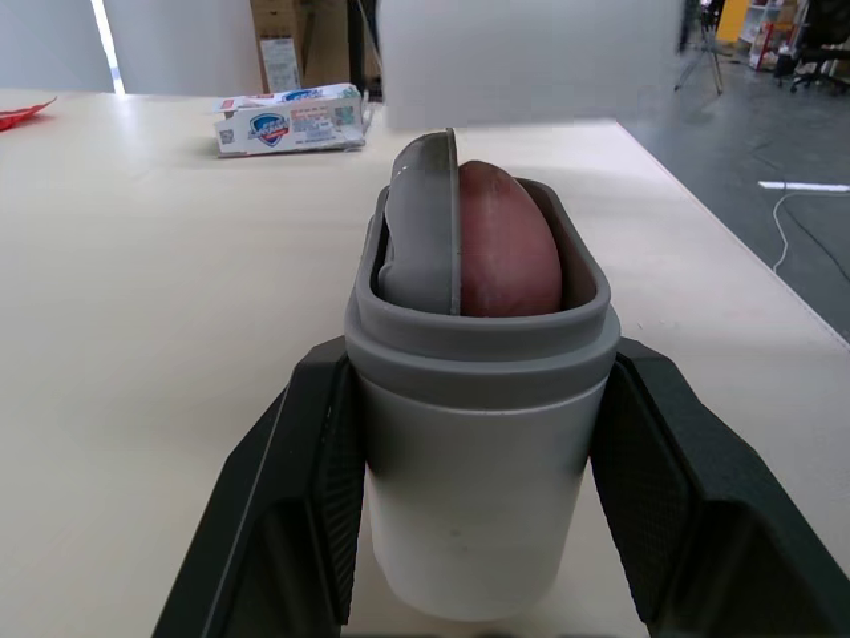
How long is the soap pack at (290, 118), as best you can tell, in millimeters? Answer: roughly 108 millimeters
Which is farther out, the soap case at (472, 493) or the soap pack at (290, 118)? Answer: the soap pack
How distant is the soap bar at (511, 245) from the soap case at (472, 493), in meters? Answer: roughly 0.038 meters
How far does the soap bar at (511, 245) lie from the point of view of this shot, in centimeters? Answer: roughly 7.8 centimeters
